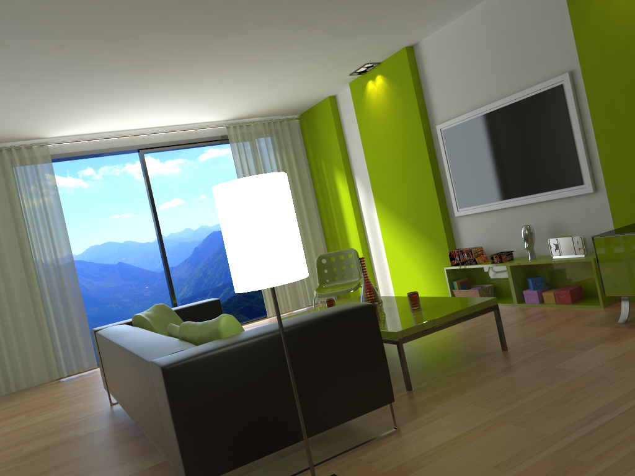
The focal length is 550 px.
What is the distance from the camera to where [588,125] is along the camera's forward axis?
13.6 feet

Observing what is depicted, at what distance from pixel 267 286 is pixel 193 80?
3790mm

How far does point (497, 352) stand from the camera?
3.51 m

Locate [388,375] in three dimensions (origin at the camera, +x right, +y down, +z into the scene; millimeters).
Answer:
(332, 642, 2568)

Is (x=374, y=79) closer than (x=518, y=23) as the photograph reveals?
No

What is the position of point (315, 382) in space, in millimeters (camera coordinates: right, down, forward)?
(-9, 626, 2378)

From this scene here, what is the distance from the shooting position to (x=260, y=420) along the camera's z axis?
2.25 m

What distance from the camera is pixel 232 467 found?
2192 mm

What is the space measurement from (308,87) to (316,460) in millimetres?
4755

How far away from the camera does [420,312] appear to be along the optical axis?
3560 mm

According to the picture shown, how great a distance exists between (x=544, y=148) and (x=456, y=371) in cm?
219

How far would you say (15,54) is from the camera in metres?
3.79

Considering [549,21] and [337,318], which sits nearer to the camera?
[337,318]

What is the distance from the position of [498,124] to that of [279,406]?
11.6ft

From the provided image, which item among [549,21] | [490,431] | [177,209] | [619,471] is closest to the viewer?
[619,471]

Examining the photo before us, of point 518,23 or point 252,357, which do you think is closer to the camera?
point 252,357

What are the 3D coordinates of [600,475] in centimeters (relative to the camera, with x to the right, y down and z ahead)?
(95, 80, 185)

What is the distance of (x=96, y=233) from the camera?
12.2 m

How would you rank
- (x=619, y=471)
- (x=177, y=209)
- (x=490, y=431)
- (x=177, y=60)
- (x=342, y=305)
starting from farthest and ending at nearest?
(x=177, y=209)
(x=177, y=60)
(x=342, y=305)
(x=490, y=431)
(x=619, y=471)

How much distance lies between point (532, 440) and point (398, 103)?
4.27 meters

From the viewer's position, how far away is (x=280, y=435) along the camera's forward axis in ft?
7.53

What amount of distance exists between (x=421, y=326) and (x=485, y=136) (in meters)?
2.47

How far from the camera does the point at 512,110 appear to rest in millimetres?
4682
